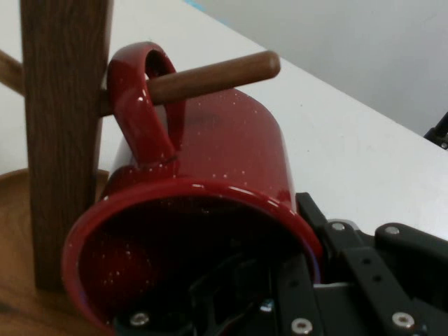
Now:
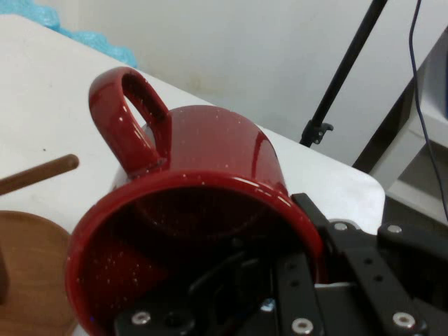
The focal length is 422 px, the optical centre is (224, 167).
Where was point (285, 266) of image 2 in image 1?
on the gripper
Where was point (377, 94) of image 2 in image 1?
out of view
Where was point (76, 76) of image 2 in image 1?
[179, 36]
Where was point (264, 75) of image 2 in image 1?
[361, 80]
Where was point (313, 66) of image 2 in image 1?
[424, 73]
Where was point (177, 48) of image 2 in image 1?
[266, 41]
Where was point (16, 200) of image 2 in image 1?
[106, 162]
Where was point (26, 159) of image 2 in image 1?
hidden
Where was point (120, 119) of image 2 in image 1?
moved
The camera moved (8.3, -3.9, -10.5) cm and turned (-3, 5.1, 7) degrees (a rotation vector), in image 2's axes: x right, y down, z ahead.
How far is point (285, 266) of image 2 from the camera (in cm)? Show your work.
Same point in image 1: it moves with the camera, so can't triangulate
Depth ~ 12.1 cm
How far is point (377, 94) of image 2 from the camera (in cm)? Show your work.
Same point in image 1: out of view, so can't triangulate
Depth ~ 93.7 cm
